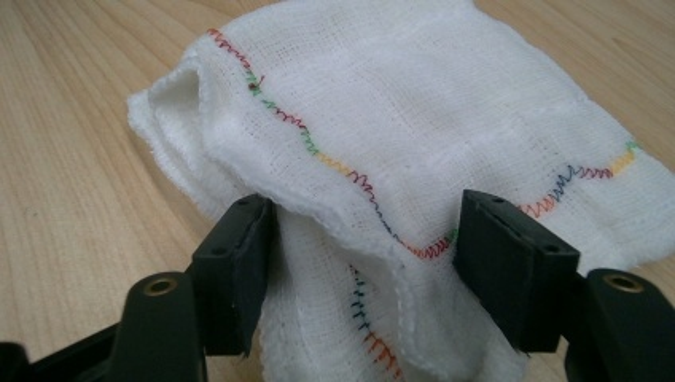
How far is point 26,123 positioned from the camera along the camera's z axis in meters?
0.123

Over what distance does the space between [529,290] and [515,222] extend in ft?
0.050

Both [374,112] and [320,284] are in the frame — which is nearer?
[320,284]

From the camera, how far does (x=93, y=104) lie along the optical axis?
130 mm

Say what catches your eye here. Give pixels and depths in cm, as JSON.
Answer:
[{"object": "cloth", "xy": [398, 120], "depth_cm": 11.5}]

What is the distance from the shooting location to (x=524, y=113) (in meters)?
0.125

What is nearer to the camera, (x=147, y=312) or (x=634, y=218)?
(x=147, y=312)

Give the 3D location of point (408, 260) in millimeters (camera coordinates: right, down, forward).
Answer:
(18, 18, 88)

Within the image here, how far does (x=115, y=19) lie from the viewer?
0.153 m

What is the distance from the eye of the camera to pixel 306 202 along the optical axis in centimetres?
8.5

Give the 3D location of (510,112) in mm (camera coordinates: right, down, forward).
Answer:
(63, -29, 125)

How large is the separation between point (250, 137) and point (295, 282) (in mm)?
42

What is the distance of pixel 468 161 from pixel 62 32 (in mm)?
173

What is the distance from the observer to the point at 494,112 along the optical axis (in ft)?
0.408

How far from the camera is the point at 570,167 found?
11.4 centimetres

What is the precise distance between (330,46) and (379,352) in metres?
0.103

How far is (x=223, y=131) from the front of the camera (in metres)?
0.098

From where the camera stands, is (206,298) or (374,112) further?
(374,112)
